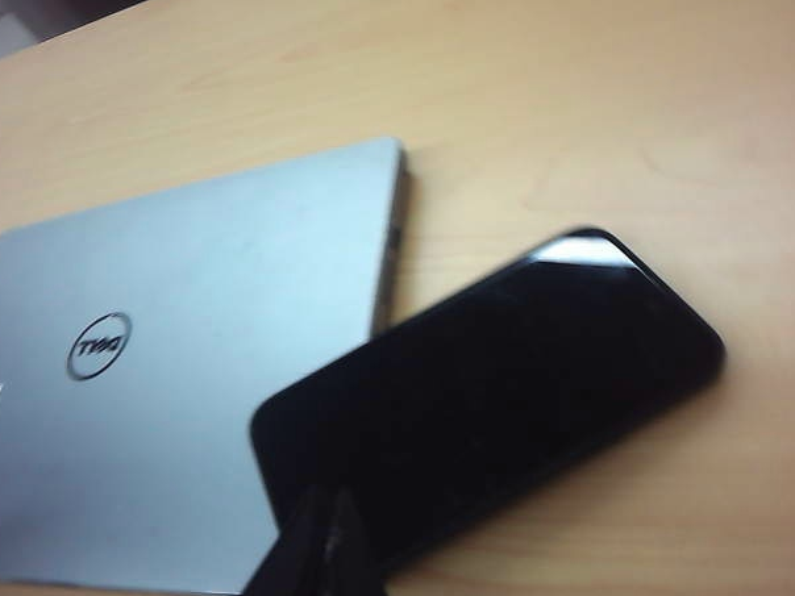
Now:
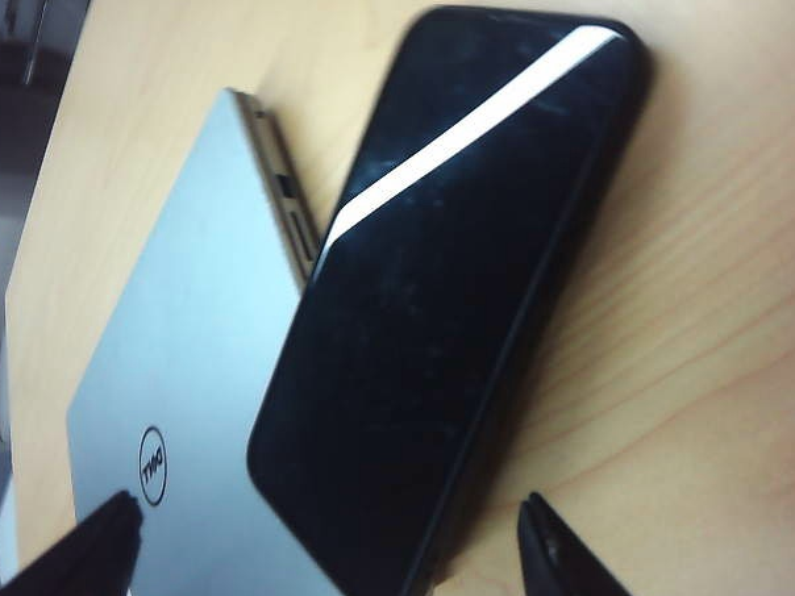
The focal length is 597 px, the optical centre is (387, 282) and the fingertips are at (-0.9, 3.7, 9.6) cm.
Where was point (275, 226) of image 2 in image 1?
[377, 263]
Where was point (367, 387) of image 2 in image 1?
[402, 430]
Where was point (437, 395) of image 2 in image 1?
[458, 472]
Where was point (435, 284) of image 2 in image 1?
[498, 397]
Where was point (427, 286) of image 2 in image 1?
[489, 392]
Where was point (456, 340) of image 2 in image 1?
[494, 445]
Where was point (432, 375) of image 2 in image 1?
[462, 457]
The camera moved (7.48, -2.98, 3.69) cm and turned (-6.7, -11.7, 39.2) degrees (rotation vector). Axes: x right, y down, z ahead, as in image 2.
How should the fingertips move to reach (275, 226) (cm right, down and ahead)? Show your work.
In image 1: (377, 263)
Lens distortion: small
Without the rotation = (377, 263) rotated by (6.7, 11.7, -39.2) degrees = (458, 167)
Disparity in x = 458 - 275 = 183 px
Pixels from centre = 458 - 387 = 71 px
Depth = (focal length * move right - pixels from centre * move ahead) / disparity = (597 * 7.48 - 71 * 3.69) / 183 = (4465.56 - 261.99) / 183 = 4203.57 / 183 = 23.0 cm
Right of the camera = (x - centre x) * depth / focal length = (275 - 387) * 23.0 / 597 = -4.3 cm
Down from the camera = (y - centre y) * depth / focal length = (226 - 282) * 23.0 / 597 = -2.2 cm
Offset = (right, down, depth) - fingertips = (-4.3, -2.2, 23.0) - (-0.9, 3.7, 9.6) = (-3.4, -5.9, 13.4) cm
Between the fingers? no
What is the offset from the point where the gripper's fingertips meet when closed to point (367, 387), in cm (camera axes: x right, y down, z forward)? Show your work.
In image 1: (402, 430)
Lens distortion: small
Without the rotation = (402, 430) rotated by (6.7, 11.7, -39.2) degrees = (586, 283)
Disparity in x = 586 - 367 = 219 px
Pixels from centre = 586 - 387 = 199 px
Depth = (focal length * move right - pixels from centre * move ahead) / disparity = (597 * 7.48 - 199 * 3.69) / 219 = (4465.56 - 734.31) / 219 = 3731.25 / 219 = 17.0 cm
Right of the camera = (x - centre x) * depth / focal length = (367 - 387) * 17.0 / 597 = -0.6 cm
Down from the camera = (y - centre y) * depth / focal length = (387 - 282) * 17.0 / 597 = 3.0 cm
Offset = (right, down, depth) - fingertips = (-0.6, 3.0, 17.0) - (-0.9, 3.7, 9.6) = (0.3, -0.7, 7.4) cm
Between the fingers? no
